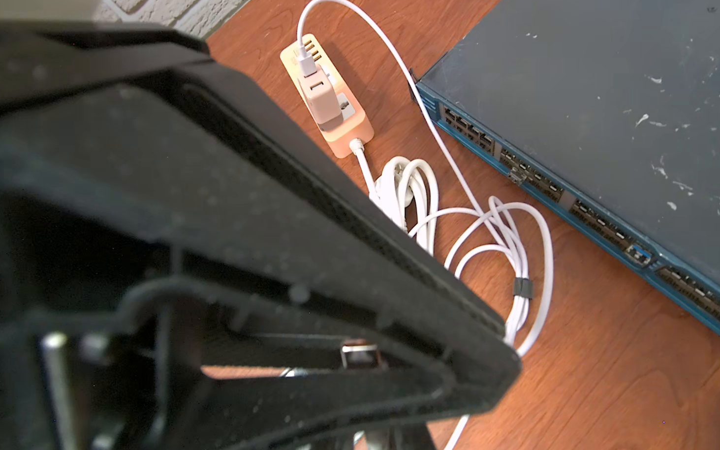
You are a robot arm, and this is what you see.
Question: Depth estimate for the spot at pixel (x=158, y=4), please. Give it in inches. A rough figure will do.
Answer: 21

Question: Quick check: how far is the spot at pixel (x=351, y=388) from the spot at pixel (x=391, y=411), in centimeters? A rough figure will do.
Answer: 1

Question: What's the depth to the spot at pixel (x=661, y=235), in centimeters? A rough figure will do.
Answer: 21

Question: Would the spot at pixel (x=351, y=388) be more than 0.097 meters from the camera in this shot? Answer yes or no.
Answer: no

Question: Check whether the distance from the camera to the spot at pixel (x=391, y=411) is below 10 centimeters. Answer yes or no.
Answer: yes

